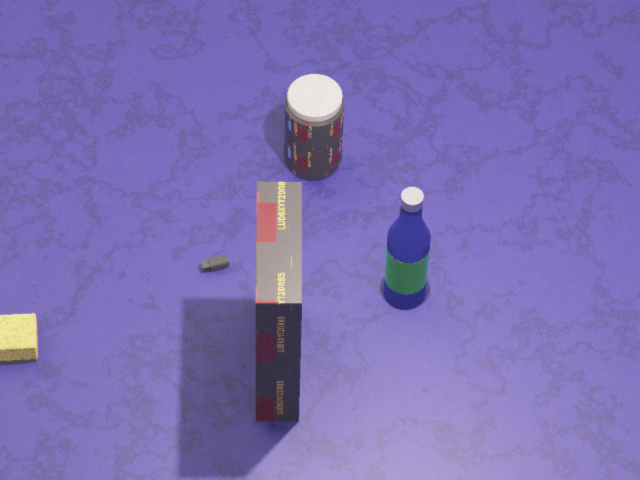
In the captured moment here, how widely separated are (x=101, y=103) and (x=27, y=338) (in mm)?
454

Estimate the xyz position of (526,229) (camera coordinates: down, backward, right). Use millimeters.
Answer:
(-15, -3741, 299)

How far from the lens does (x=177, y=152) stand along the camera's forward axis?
3.81 metres

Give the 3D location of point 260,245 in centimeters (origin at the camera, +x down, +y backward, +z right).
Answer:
(0.7, -336.1, -7.7)

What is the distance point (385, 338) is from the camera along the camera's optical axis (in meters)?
3.63

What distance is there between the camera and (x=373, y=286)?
3678 millimetres

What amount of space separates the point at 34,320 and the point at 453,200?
2.101ft

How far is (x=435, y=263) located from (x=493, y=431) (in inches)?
11.38

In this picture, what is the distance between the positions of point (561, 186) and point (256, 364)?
0.62 metres

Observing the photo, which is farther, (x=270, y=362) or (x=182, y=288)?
(x=182, y=288)

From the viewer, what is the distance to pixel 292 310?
130.82 inches

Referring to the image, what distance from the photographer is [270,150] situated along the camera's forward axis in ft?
12.52

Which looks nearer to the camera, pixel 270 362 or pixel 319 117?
pixel 270 362

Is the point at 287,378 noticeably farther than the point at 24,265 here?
No

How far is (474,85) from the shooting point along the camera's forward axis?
3.90 m

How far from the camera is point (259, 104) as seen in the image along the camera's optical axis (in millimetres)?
3866

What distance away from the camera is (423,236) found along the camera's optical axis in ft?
11.60
